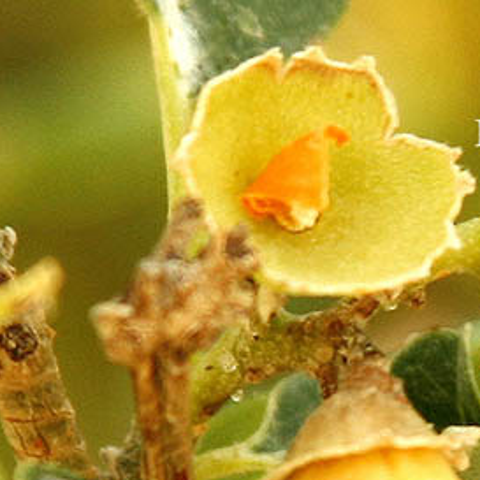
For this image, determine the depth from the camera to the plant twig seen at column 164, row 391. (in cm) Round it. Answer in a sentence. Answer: Measured from the camera, the plant twig seen at column 164, row 391 is 7 cm away.
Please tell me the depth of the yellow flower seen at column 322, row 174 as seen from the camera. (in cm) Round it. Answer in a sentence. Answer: The z-distance from the camera to the yellow flower seen at column 322, row 174 is 8 cm.
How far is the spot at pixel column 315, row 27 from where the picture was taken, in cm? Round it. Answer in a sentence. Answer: The camera is separated from the spot at pixel column 315, row 27 by 10 cm.
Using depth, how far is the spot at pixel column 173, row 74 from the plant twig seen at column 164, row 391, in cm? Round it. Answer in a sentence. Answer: The spot at pixel column 173, row 74 and the plant twig seen at column 164, row 391 sit about 2 cm from each other.
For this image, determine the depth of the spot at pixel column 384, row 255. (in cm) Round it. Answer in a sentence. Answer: The spot at pixel column 384, row 255 lies at roughly 8 cm from the camera.
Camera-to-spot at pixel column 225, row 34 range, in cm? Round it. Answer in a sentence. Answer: From where the picture was taken, the spot at pixel column 225, row 34 is about 9 cm away.
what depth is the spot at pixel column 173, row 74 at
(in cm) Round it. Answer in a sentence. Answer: In camera coordinates, the spot at pixel column 173, row 74 has a depth of 9 cm.
